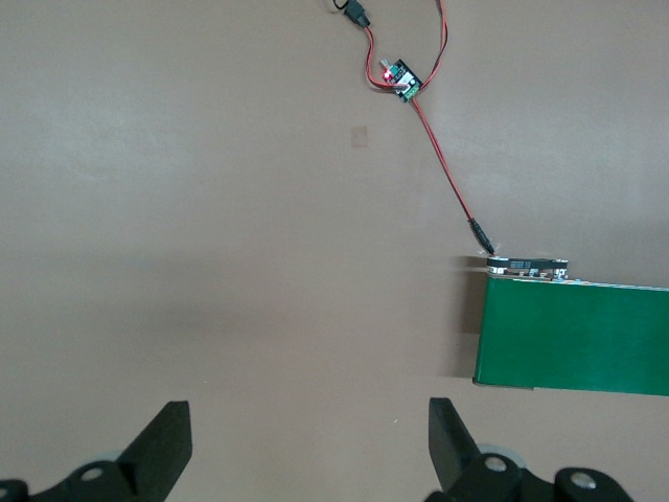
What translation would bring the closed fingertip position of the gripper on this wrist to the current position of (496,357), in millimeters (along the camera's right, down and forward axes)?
(226, 76, 385)

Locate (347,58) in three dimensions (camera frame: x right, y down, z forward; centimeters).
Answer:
(1.3, -27.3, 55.9)

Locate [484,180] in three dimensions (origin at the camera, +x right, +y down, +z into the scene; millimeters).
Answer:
(212, -108, 583)

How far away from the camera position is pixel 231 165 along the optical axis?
0.58 meters

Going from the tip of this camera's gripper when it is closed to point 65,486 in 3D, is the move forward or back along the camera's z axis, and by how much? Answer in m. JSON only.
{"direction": "back", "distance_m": 0.065}

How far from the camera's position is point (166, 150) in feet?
1.90

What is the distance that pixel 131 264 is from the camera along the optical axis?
0.60m

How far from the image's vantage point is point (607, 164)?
1.898 feet

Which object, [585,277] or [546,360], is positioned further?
[585,277]

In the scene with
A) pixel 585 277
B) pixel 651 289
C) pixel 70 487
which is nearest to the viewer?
pixel 70 487

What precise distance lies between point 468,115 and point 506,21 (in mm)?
133

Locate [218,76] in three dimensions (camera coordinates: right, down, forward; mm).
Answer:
(-166, -250, 563)

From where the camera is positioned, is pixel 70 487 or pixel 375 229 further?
pixel 375 229

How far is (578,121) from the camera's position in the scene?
57.0 cm

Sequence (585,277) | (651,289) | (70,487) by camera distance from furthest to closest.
(585,277)
(651,289)
(70,487)

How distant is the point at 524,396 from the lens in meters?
0.63

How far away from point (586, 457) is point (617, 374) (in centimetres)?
18.6

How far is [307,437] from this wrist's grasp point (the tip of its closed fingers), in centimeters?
53.0

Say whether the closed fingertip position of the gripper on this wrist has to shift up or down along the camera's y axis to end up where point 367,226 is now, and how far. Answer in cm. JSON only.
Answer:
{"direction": "up", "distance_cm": 10.5}

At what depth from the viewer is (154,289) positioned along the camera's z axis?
0.61m

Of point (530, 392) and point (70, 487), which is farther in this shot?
point (530, 392)

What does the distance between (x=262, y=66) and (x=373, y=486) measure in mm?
665

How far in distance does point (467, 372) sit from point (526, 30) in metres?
0.50

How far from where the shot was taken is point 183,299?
1.999 feet

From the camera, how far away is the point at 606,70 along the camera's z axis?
1.837ft

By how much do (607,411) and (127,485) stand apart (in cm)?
74.2

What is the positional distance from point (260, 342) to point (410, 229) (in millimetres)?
283
